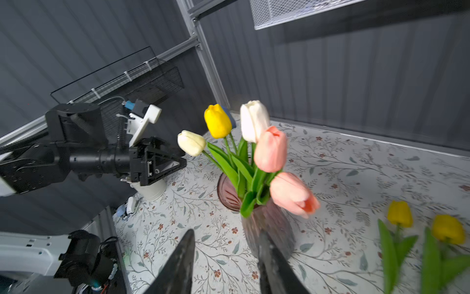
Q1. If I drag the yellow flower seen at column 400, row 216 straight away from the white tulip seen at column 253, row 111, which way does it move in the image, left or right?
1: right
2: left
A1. 1

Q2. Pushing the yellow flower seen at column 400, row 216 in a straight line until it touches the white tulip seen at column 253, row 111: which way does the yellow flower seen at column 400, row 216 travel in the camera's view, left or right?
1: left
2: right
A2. 1

